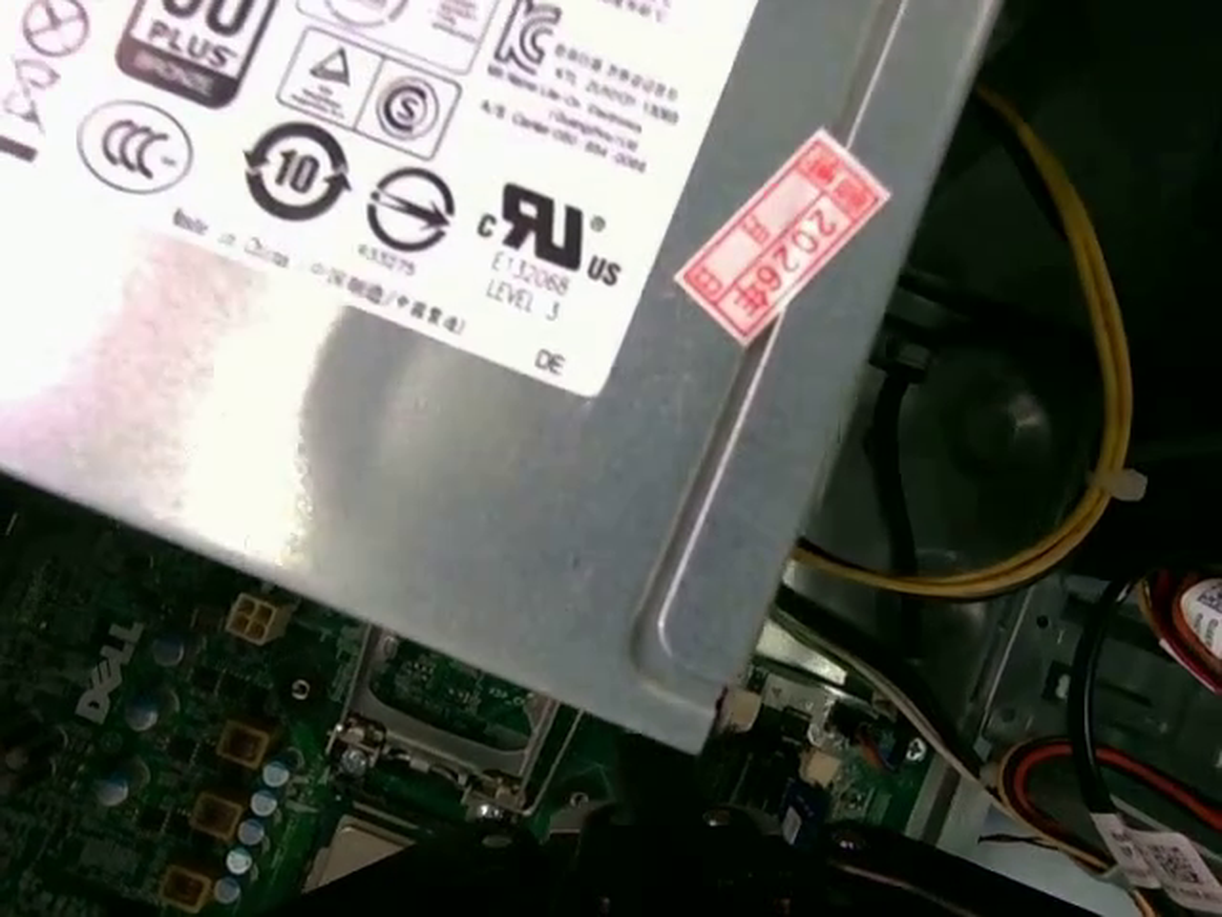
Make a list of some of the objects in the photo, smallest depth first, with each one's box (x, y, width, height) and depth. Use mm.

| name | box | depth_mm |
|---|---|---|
| black cable | [968, 94, 97, 145] | 118 |
| black cable | [1065, 579, 121, 338] | 137 |
| yellow cable | [792, 88, 342, 512] | 137 |
| black cable | [999, 736, 223, 95] | 144 |
| red cable | [1149, 571, 73, 122] | 146 |
| red cable | [1014, 741, 208, 90] | 168 |
| red cable | [1014, 743, 51, 94] | 171 |
| green motherboard | [0, 495, 926, 422] | 188 |
| black cable | [773, 585, 210, 189] | 191 |
| black cable | [895, 264, 170, 84] | 202 |
| black cable | [867, 371, 55, 286] | 205 |

